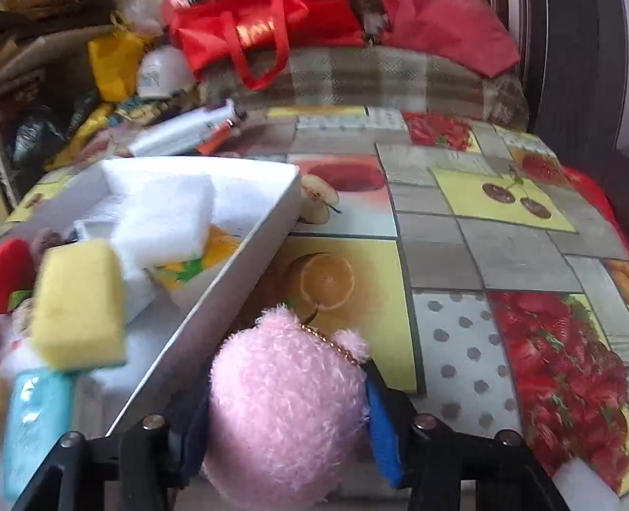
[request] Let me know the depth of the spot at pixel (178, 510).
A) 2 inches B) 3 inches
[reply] B
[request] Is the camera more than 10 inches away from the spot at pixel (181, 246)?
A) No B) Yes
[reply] A
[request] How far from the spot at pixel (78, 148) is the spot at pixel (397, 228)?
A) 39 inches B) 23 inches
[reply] A
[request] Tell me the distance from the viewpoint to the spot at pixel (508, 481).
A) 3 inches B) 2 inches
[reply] B
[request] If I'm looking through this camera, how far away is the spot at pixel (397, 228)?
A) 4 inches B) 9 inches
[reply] B
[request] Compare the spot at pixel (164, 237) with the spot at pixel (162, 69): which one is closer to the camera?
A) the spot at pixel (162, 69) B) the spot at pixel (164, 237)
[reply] B
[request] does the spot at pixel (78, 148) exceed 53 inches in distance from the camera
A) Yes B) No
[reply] B
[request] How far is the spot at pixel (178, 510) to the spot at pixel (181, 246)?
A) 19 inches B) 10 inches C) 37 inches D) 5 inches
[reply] D
